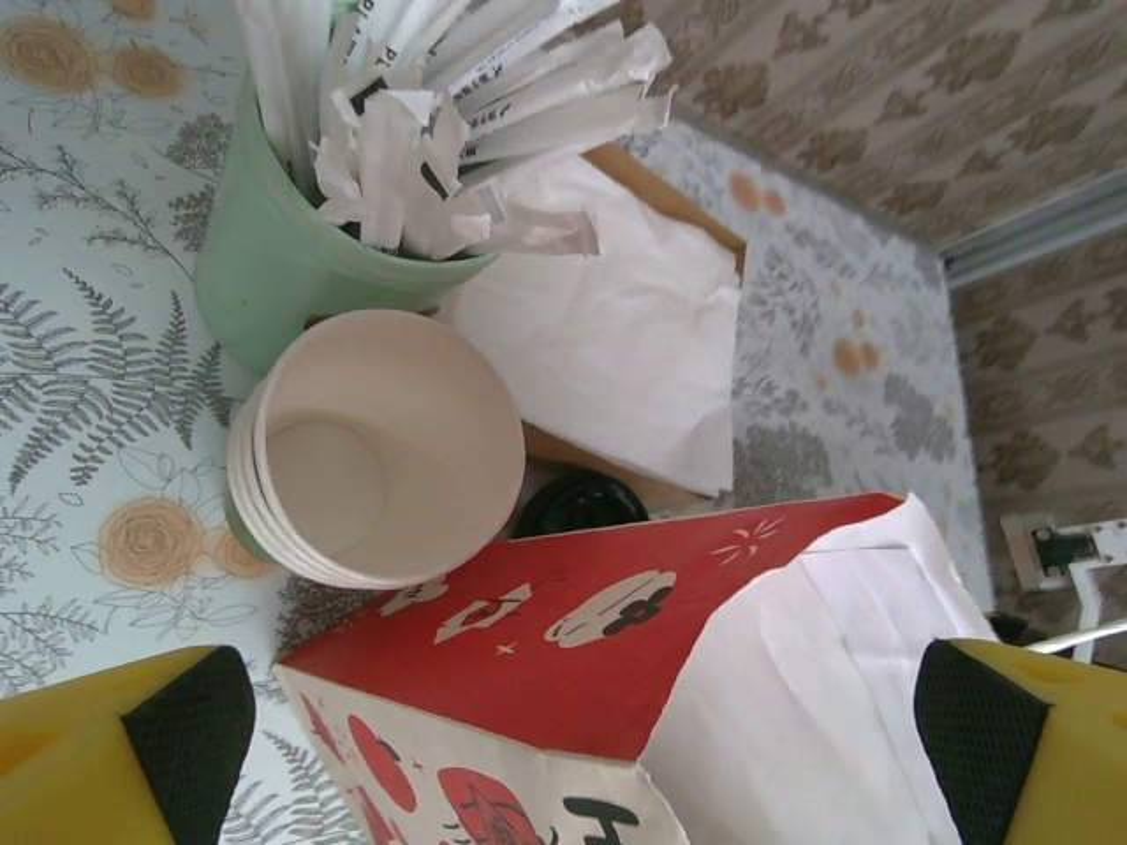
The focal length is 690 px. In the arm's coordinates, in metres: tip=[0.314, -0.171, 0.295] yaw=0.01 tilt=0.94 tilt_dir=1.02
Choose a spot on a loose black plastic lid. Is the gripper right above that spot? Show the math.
Loose black plastic lid: at (583, 506)
Going straight down, the gripper lands at: (228, 652)
Gap right in the image ≈ 0.173 m
Gap up in the image ≈ 0.077 m
Image right, in the arm's axes = (cos(yaw), sin(yaw)) = (cos(0.01), sin(0.01)) = (1.000, 0.010)
Image up, in the arm's axes = (-sin(yaw), cos(yaw)) = (-0.010, 1.000)
Move = gap right × image right + gap up × image up = 0.173 × (1.000, 0.010) + 0.077 × (-0.010, 1.000) = (0.172, 0.079) m
Target = tip + move = (0.314, -0.171) + (0.172, 0.079) = (0.486, -0.092) m
Distance to move = √(0.172² + 0.079²) = 0.189 m
Lined up (within 0.02 m)? 0.189 ≥ 0.02, so no
